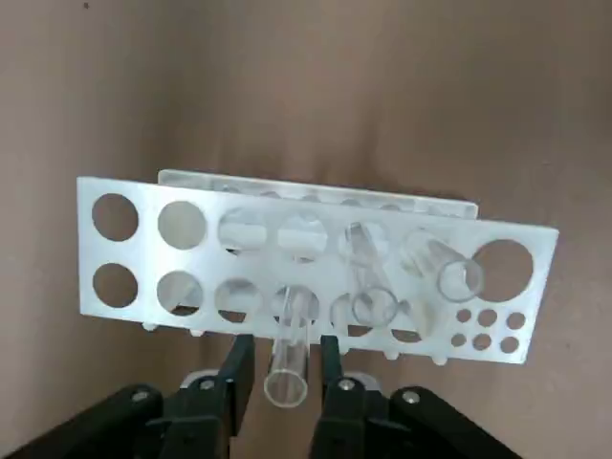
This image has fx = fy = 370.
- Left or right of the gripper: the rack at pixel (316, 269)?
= right
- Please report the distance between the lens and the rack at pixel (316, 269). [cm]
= 17.0
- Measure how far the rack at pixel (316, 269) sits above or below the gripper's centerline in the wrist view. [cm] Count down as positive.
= -3.3
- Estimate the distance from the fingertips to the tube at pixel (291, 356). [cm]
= 1.8
